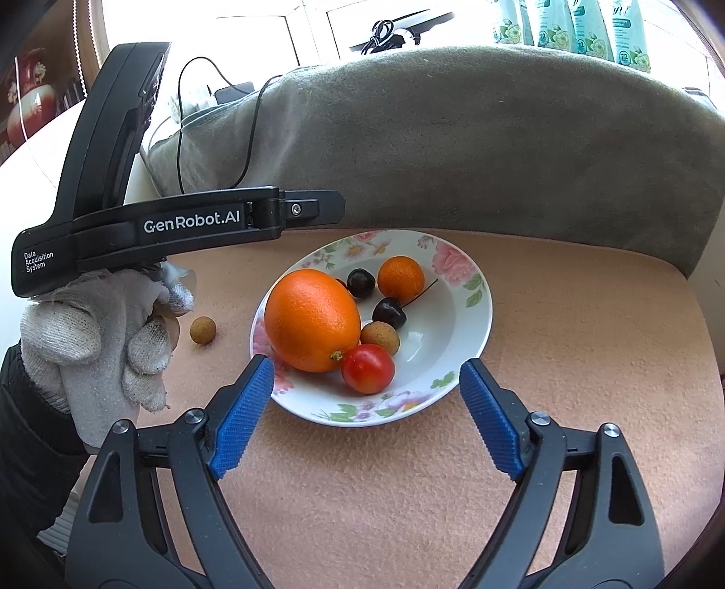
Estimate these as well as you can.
The peach cloth at pixel column 567, row 363 is the target. Which way does the big orange at pixel column 313, row 320 have to move in the image to reach it, right or left?
=> right
Horizontal position check: is the little brown longan at pixel column 203, row 330 right or left of the red tomato at pixel column 367, row 367 in the image?
=> left
Across the image, toward the flowered plate at pixel column 471, row 335, which way does the big orange at pixel column 313, row 320 need to go? Left or right?
=> right
Considering the location of the small tangerine at pixel column 401, row 278, what displacement along the camera's left/right, up/down and forward/back would the little brown longan at pixel column 203, row 330 need to reach it?
=> 186 millimeters to the right, 49 millimeters up, 34 millimeters back
Is the big orange at pixel column 313, row 320 positioned nearer to the camera than the little brown longan at pixel column 203, row 330, or farther away from it? Answer with closer or farther.
=> closer
